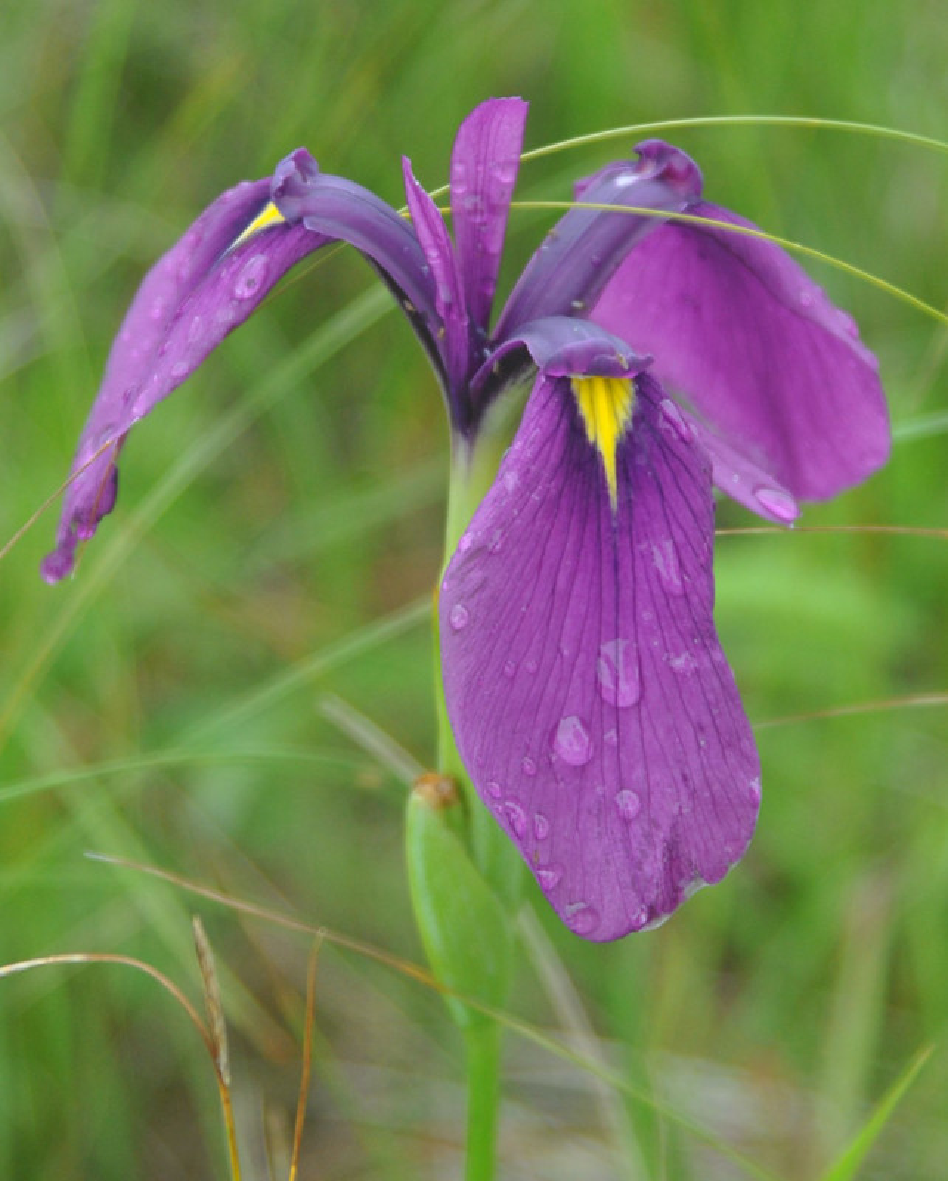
What's the depth of the iris ensata specimen in this frame? I need it in cm.
Answer:
Approx. 25.2 cm.
Compare the point at (734, 763) with the point at (809, 369): which one is closer to the camera?
Answer:
The point at (734, 763).
what depth is the drooping purple petal at (598, 668) at
I need it in cm.
Answer:
Approx. 24.4 cm.
From this vantage point, how far off is the point at (554, 532)? I need it in cm.
Answer:
Approx. 24.9 cm.
